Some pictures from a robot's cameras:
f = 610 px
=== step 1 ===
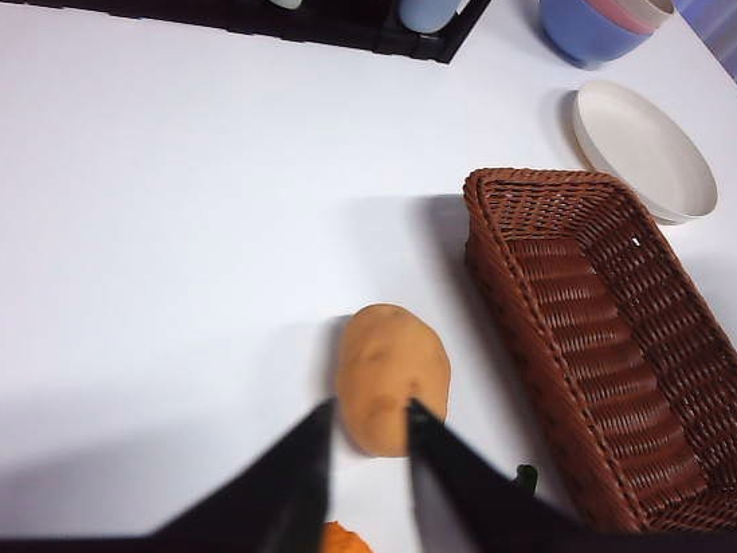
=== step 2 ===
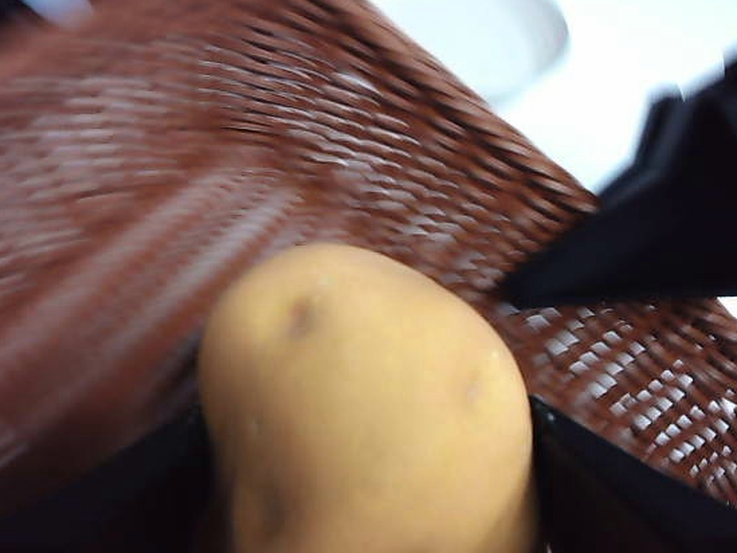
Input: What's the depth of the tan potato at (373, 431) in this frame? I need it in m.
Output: 0.090
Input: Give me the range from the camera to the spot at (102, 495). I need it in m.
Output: 0.088
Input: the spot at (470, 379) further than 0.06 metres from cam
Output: Yes
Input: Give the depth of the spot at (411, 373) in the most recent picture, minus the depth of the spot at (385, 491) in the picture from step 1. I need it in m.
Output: -0.256
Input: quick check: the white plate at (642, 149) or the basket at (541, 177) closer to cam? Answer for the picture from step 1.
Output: basket
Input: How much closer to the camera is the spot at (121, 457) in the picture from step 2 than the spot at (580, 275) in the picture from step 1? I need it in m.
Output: 0.387
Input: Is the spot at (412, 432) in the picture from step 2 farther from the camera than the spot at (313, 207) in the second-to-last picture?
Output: No
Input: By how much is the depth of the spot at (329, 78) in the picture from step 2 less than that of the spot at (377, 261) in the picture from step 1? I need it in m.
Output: 0.199
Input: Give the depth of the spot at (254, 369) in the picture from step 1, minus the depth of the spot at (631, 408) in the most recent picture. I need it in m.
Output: 0.124
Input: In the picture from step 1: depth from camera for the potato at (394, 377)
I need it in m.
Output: 0.319
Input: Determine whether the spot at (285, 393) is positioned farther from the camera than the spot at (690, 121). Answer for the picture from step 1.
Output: No
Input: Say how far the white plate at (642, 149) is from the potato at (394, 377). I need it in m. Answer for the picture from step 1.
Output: 0.526
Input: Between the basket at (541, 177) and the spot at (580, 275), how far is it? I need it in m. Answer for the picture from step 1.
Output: 0.095
